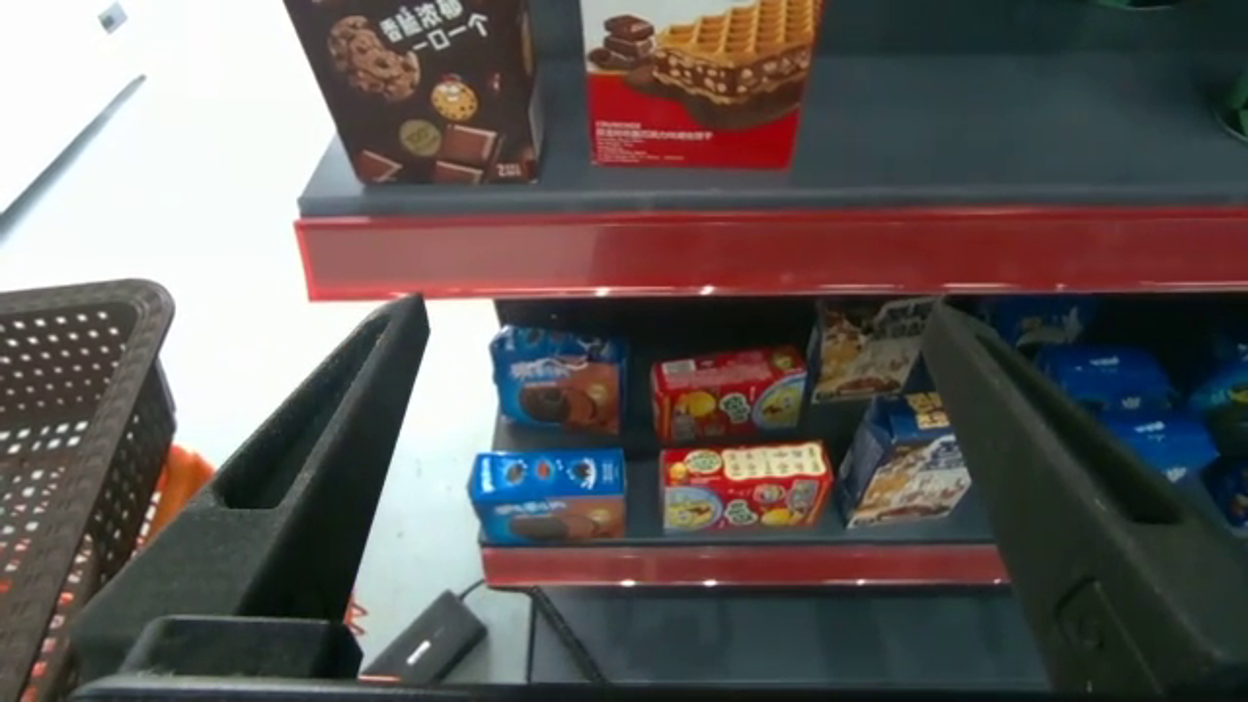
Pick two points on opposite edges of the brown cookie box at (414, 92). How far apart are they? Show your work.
Real size: about 9.1 cm
Endpoints: (322, 92), (537, 92)
Size in pixels = 537 - 322 = 215 px
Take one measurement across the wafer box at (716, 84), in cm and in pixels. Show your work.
Real size: about 9.3 cm
Endpoints: (589, 84), (806, 84)
Size in pixels = 806 - 589 = 217 px
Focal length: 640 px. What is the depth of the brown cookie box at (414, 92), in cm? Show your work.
Depth = focal length * real size / size in pixels = 640 * 9.1 / 215 = 27.1 cm
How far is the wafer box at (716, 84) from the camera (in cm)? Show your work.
Depth = focal length * real size / size in pixels = 640 * 9.3 / 217 = 27.4 cm
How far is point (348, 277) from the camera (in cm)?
30.7
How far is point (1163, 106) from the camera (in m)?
0.336
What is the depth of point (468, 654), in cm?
95.3
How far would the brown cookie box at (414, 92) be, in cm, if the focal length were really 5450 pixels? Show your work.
Depth = focal length * real size / size in pixels = 5450 * 9.1 / 215 = 230.7 cm
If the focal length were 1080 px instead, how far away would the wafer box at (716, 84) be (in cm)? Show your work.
Depth = focal length * real size / size in pixels = 1080 * 9.3 / 217 = 46.3 cm
